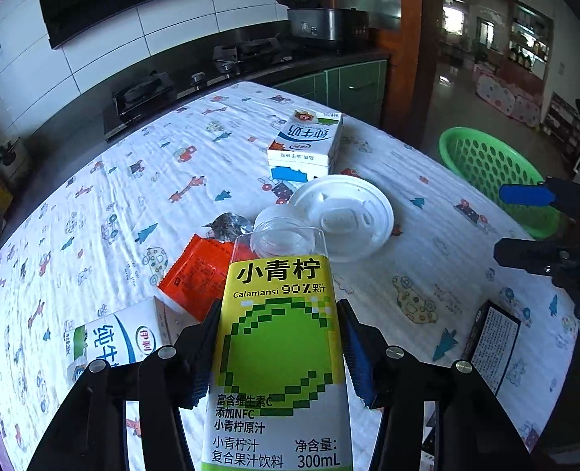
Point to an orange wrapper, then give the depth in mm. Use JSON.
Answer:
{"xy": [195, 274], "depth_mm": 179}

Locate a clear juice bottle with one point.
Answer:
(280, 344)

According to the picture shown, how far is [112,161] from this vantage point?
0.361m

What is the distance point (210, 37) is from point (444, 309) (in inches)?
47.75

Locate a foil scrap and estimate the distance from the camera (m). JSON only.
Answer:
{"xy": [227, 224], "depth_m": 0.206}

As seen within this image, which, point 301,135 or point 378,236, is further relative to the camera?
point 301,135

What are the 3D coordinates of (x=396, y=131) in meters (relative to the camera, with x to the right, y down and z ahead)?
(0.544, -0.529, 1.101)

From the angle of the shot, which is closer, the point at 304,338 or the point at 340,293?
the point at 304,338

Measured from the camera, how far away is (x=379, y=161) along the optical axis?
0.283m

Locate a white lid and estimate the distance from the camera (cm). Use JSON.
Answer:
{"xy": [344, 218], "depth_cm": 23.1}

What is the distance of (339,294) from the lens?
188 mm

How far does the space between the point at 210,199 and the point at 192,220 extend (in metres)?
0.032

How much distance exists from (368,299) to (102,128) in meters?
0.807

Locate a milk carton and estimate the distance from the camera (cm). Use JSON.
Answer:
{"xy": [308, 142], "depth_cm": 25.0}

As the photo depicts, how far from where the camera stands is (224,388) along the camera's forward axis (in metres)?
0.076

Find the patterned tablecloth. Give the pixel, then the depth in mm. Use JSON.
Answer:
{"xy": [119, 206], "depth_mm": 277}

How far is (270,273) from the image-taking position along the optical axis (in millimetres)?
114

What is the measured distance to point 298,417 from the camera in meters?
0.067

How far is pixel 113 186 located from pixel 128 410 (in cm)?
31.5

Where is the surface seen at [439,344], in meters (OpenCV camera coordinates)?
(0.116, 0.083, 0.152)

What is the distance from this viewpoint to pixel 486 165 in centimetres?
39.8

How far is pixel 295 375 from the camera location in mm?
79

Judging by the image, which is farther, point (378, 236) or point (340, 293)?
point (378, 236)
